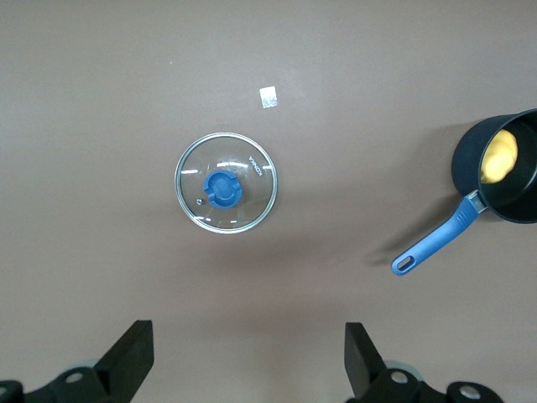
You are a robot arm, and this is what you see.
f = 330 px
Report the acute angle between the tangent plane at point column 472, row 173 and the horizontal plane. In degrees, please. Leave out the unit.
86

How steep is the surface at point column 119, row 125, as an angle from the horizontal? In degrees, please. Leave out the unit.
0

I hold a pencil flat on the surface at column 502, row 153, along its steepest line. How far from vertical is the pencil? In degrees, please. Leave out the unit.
88

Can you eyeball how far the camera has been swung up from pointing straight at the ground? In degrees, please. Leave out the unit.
11

